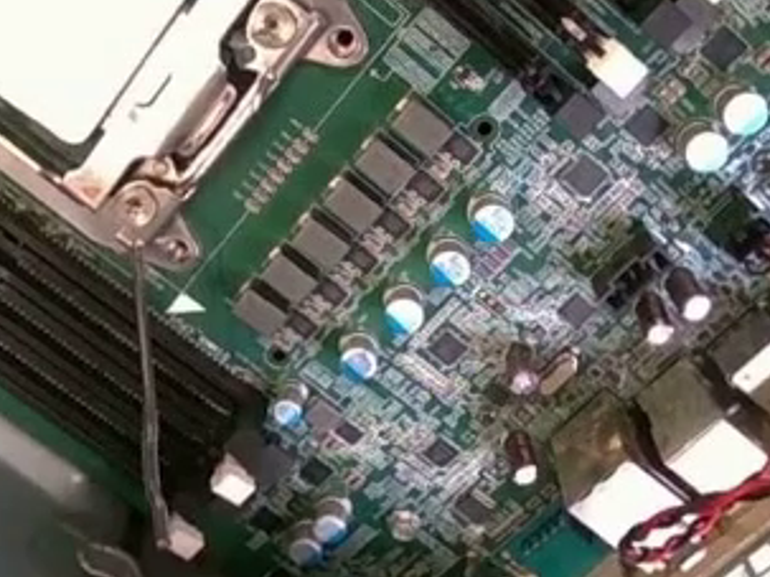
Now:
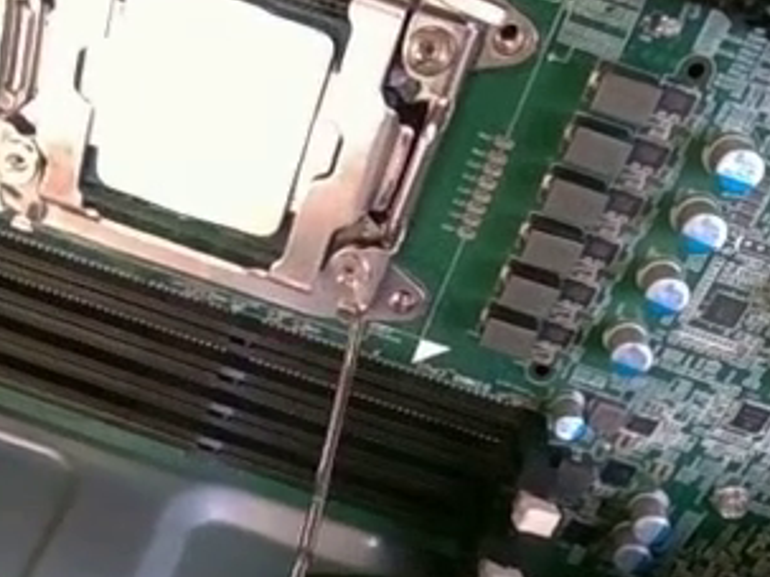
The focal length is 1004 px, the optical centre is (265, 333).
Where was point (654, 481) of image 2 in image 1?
[344, 487]
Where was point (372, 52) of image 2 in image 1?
[222, 7]
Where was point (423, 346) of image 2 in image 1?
[181, 300]
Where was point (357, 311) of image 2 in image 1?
[132, 245]
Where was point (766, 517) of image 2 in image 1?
[428, 547]
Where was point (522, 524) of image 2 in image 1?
[217, 487]
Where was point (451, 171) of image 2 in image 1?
[256, 144]
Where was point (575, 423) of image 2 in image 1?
[293, 409]
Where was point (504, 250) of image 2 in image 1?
[279, 233]
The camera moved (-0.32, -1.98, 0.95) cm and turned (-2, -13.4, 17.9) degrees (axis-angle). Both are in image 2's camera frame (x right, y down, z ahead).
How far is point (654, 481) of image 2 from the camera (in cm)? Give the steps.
In image 1: (344, 487)
Lens distortion: small
Without the rotation = (344, 487) rotated by (2, 13.4, -17.9) degrees = (626, 388)
Disparity in y = 388 - 481 = -93 px
Pixels from centre = 388 - 333 = 55 px
Depth = (focal length * move down - pixels from centre * move ahead) / disparity = (1004 * (-1.98) - 55 * 0.95) / (-93) = (-1987.92 - 52.25) / (-93) = -2040.17 / (-93) = 21.9 cm
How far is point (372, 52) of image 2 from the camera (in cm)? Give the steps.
In image 1: (222, 7)
Lens distortion: small
Without the rotation = (222, 7) rotated by (2, 13.4, -17.9) degrees = (350, -41)
Disparity in y = -41 - 52 = -93 px
Pixels from centre = -41 - 333 = -374 px
Depth = (focal length * move down - pixels from centre * move ahead) / disparity = (1004 * (-1.98) - (-374) * 0.95) / (-93) = (-1987.92 - (-355.3)) / (-93) = -1632.62 / (-93) = 17.6 cm
